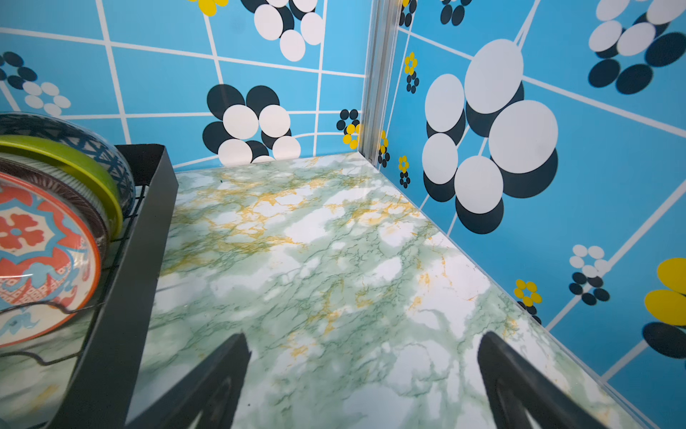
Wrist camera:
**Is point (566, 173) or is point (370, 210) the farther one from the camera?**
point (370, 210)

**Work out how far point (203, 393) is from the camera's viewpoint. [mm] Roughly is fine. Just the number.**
79

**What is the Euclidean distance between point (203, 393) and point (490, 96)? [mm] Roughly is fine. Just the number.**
370

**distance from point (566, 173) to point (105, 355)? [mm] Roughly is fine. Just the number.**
391

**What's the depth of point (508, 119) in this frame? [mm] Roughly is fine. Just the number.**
291

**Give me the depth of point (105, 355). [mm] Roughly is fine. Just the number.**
127

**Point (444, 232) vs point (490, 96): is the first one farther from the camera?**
yes

